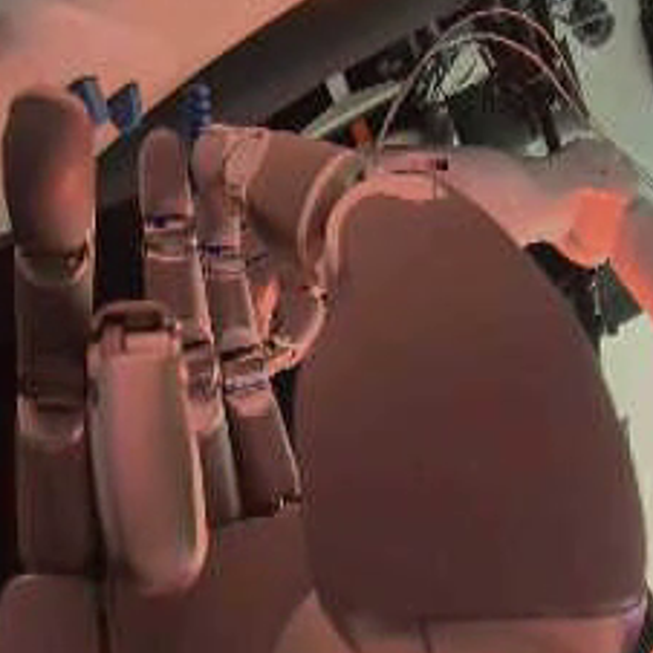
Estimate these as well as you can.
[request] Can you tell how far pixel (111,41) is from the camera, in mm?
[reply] Approx. 134 mm.
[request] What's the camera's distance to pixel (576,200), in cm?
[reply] Approx. 40.1 cm.
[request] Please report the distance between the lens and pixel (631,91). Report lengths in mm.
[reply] Approx. 1874 mm.
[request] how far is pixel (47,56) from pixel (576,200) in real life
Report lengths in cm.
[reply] Approx. 50.3 cm.
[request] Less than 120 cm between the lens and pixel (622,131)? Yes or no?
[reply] No.
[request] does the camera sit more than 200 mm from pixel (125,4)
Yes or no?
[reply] No.
